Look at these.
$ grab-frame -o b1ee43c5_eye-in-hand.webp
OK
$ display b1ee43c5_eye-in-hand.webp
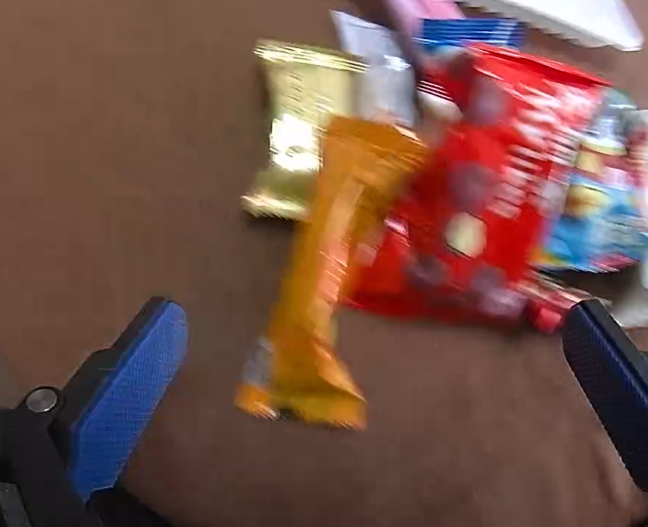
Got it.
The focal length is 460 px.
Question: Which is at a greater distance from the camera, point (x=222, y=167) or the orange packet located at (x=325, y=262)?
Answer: As for point (x=222, y=167) and the orange packet located at (x=325, y=262), the farther away is point (x=222, y=167).

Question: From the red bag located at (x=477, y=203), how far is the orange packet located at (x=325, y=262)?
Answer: The vector from the red bag located at (x=477, y=203) to the orange packet located at (x=325, y=262) has a length of 6.7 centimetres.

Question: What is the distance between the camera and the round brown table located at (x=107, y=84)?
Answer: The z-distance from the camera to the round brown table located at (x=107, y=84) is 23.1 centimetres.

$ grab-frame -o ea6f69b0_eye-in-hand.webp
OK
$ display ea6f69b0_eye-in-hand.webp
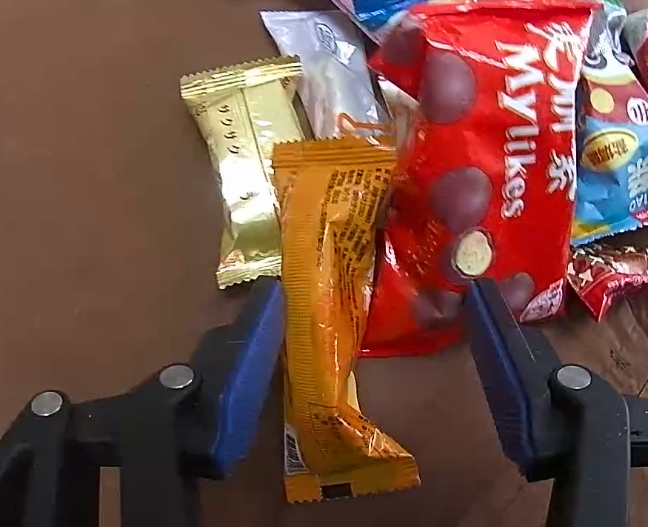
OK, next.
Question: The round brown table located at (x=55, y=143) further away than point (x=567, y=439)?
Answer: yes

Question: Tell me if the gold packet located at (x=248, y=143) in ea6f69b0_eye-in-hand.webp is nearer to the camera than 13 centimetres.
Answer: no

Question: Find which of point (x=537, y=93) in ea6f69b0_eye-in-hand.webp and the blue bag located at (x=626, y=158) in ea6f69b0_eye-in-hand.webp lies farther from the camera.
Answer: When point (x=537, y=93) in ea6f69b0_eye-in-hand.webp and the blue bag located at (x=626, y=158) in ea6f69b0_eye-in-hand.webp are compared by camera distance, the farther is the blue bag located at (x=626, y=158) in ea6f69b0_eye-in-hand.webp.

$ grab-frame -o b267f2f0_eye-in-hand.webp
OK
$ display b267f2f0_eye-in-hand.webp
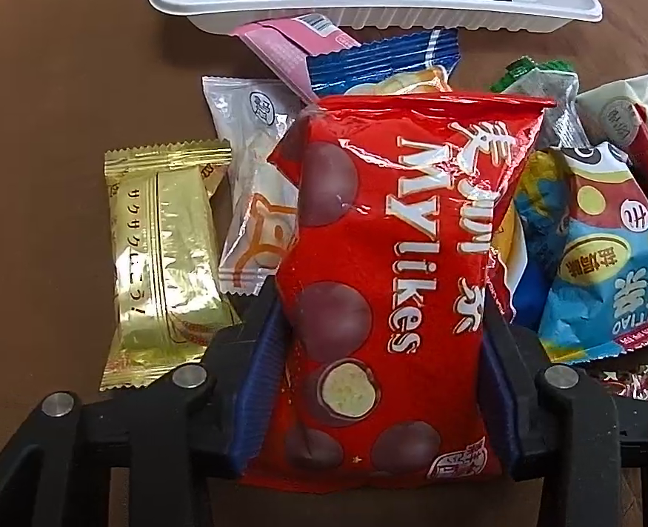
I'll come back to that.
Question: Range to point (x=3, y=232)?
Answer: From the lens, point (x=3, y=232) is about 18.6 centimetres away.

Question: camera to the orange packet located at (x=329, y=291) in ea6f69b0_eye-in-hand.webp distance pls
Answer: Measured from the camera, the orange packet located at (x=329, y=291) in ea6f69b0_eye-in-hand.webp is 14.8 centimetres away.

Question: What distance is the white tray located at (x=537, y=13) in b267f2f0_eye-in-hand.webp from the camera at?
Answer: From where the picture was taken, the white tray located at (x=537, y=13) in b267f2f0_eye-in-hand.webp is about 25.2 centimetres away.

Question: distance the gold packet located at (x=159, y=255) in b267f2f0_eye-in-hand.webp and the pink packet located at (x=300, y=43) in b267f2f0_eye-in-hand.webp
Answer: The estimated distance from the pink packet located at (x=300, y=43) in b267f2f0_eye-in-hand.webp to the gold packet located at (x=159, y=255) in b267f2f0_eye-in-hand.webp is 12.5 centimetres.

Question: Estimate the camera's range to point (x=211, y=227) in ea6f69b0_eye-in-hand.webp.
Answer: Point (x=211, y=227) in ea6f69b0_eye-in-hand.webp lies at roughly 20.2 centimetres from the camera.

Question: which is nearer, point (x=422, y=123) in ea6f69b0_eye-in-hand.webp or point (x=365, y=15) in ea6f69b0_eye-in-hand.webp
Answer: Out of point (x=422, y=123) in ea6f69b0_eye-in-hand.webp and point (x=365, y=15) in ea6f69b0_eye-in-hand.webp, closest to the camera is point (x=422, y=123) in ea6f69b0_eye-in-hand.webp.

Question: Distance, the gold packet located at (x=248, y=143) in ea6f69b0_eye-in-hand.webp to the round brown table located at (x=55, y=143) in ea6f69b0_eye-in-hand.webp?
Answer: A string stretched from the gold packet located at (x=248, y=143) in ea6f69b0_eye-in-hand.webp to the round brown table located at (x=55, y=143) in ea6f69b0_eye-in-hand.webp would measure 11.5 centimetres.

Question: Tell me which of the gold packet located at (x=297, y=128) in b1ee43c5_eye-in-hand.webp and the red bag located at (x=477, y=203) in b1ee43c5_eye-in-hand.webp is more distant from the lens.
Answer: Seen from the camera, of the gold packet located at (x=297, y=128) in b1ee43c5_eye-in-hand.webp and the red bag located at (x=477, y=203) in b1ee43c5_eye-in-hand.webp the further one is the gold packet.

